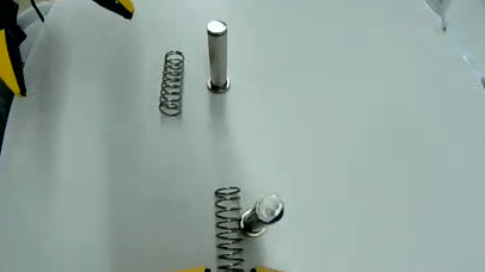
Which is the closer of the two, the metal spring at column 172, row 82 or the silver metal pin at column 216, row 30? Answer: The silver metal pin.
